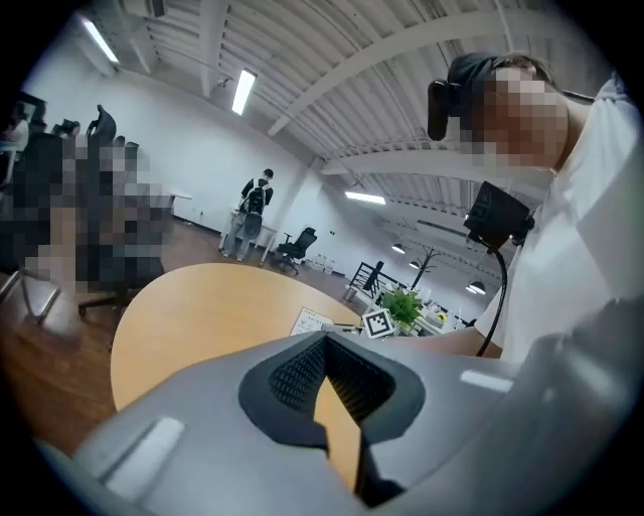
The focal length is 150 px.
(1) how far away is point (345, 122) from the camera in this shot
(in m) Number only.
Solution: 2.098
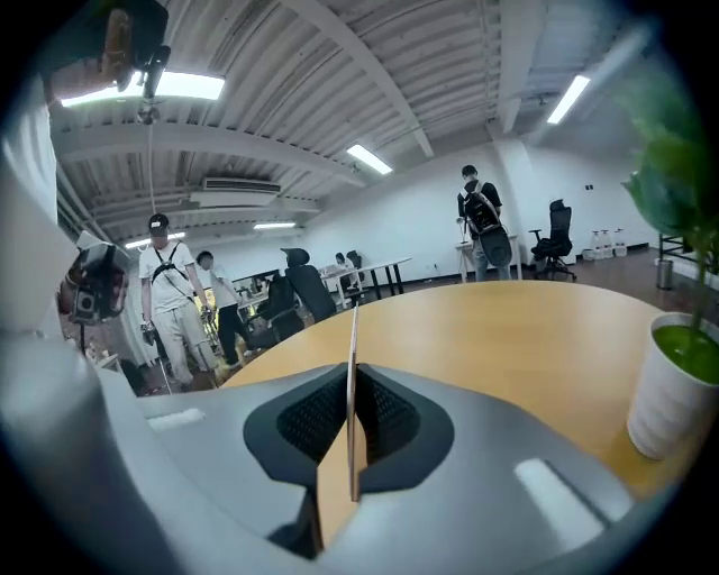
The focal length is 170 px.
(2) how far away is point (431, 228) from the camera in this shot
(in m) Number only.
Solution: 3.505
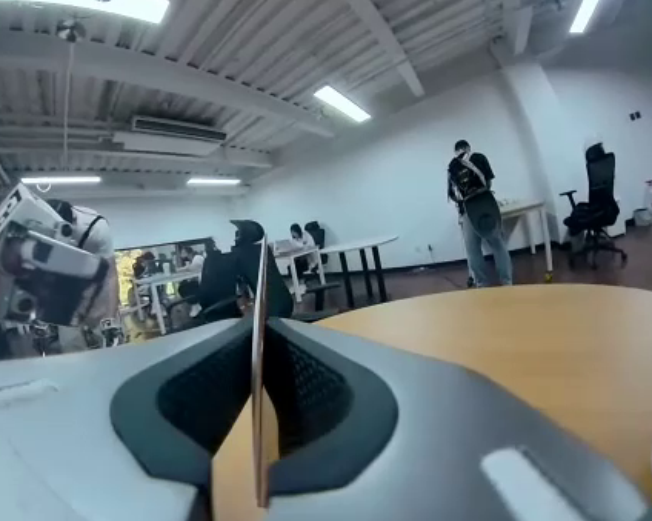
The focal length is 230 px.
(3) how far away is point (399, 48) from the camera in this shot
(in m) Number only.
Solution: 1.903
